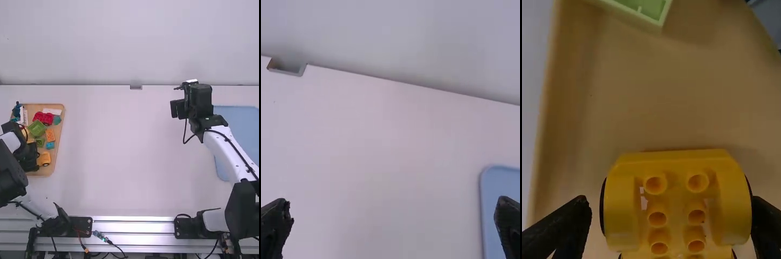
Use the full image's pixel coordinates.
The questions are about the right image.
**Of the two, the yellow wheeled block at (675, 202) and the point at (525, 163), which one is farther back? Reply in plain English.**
Depth comparison of the yellow wheeled block at (675, 202) and the point at (525, 163): the farther is the point at (525, 163).

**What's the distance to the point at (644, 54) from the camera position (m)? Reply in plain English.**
The point at (644, 54) is at a depth of 0.090 m.

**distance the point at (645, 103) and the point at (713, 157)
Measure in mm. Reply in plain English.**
As the crow flies, the point at (645, 103) to the point at (713, 157) is 39 mm.

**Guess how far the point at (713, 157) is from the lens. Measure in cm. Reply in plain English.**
Seen from the camera, the point at (713, 157) lies at a depth of 8.9 cm.

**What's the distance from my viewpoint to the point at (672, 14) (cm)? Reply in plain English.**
The camera is separated from the point at (672, 14) by 8.5 cm.

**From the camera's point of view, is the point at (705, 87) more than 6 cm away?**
yes

